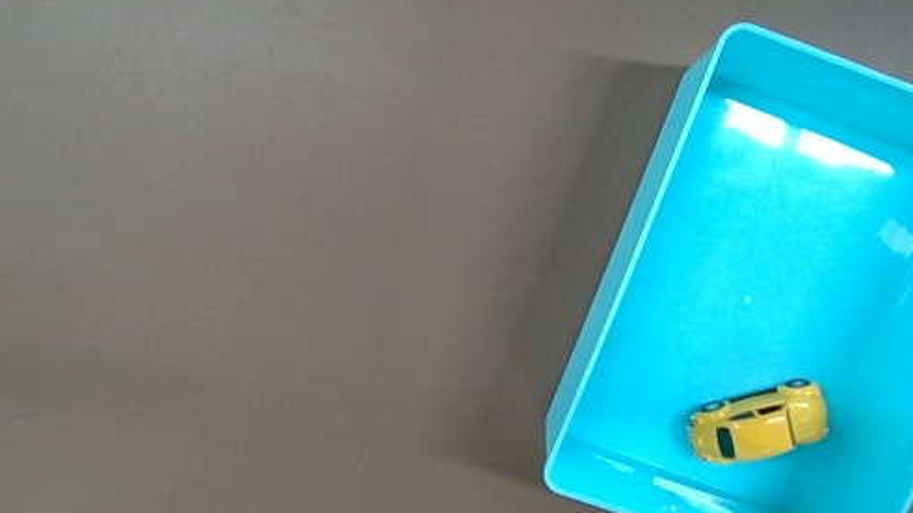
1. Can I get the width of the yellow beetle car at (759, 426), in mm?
About 47 mm across.
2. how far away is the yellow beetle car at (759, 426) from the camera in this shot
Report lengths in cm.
Maybe 53.8 cm.
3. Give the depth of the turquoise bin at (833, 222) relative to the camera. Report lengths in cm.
Estimated at 54.3 cm.
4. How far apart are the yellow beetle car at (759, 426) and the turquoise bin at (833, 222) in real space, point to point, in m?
The distance is about 0.165 m.
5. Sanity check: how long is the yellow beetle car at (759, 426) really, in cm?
Around 10.1 cm, longest side.
